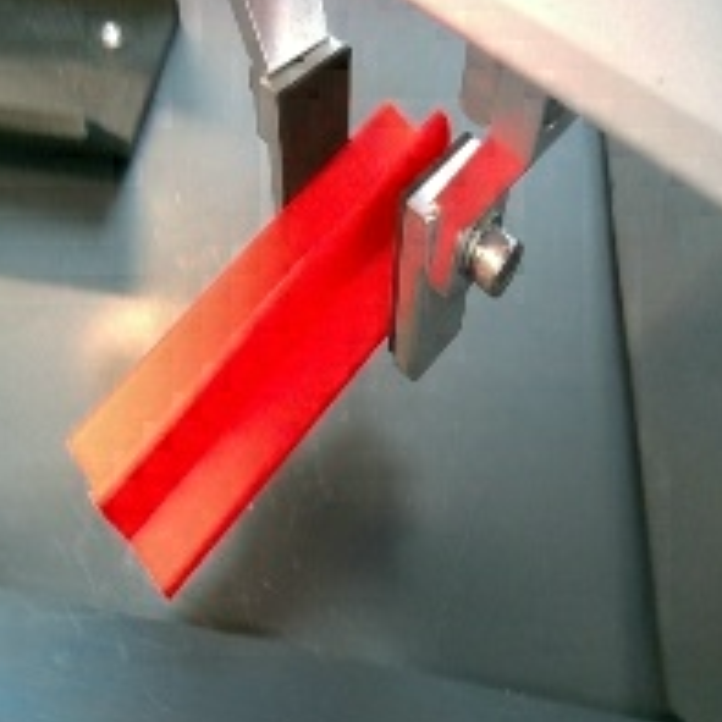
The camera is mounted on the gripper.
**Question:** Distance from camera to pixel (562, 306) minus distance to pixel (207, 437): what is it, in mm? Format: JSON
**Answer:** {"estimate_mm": 108}

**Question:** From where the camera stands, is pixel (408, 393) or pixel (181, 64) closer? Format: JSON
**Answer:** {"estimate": "pixel (408, 393)"}

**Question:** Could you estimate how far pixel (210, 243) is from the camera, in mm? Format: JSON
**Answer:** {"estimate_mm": 231}

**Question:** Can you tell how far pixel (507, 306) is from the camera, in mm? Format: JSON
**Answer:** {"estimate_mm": 226}

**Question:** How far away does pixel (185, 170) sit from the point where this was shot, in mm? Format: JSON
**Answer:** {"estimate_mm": 247}

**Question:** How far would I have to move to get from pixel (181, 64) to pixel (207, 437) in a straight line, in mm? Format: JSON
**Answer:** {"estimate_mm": 206}

